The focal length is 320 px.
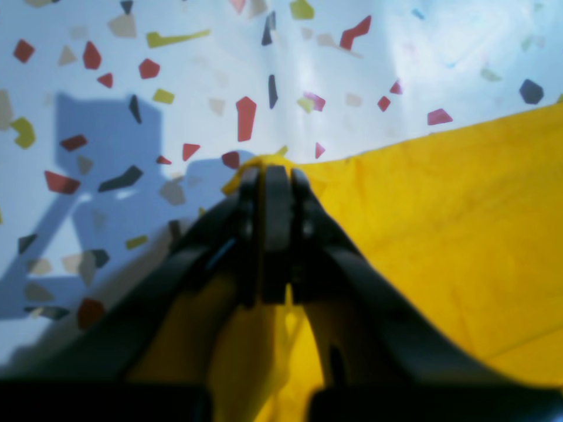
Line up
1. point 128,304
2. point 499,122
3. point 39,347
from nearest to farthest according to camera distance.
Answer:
1. point 128,304
2. point 39,347
3. point 499,122

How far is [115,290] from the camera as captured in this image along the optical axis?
0.14 meters

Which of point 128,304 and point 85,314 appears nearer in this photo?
point 128,304

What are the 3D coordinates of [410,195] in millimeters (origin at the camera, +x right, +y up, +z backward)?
(64, 8, -160)

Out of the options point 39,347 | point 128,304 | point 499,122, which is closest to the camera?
point 128,304

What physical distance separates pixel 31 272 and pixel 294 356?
0.389ft

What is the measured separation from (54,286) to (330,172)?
0.13 metres

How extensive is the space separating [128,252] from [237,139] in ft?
0.23

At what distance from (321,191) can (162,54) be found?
0.318 ft

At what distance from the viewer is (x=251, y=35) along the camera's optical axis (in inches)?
5.94

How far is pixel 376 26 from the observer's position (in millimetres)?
162

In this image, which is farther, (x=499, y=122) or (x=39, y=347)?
(x=499, y=122)

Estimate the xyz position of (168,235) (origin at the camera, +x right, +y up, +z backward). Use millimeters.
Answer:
(-51, -11, -141)

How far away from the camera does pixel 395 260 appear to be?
157 mm

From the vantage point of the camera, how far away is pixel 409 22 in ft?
0.54

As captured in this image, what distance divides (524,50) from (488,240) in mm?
106

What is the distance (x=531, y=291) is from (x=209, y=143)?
17.9cm

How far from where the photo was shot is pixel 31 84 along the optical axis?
0.13 m

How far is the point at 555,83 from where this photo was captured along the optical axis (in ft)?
0.58

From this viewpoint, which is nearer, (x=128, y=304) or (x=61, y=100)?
(x=128, y=304)

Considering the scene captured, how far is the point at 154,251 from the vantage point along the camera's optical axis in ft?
0.46

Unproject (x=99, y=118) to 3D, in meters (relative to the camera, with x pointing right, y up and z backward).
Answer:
(-0.081, 0.041, -0.138)

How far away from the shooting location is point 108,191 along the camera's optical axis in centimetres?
13.8
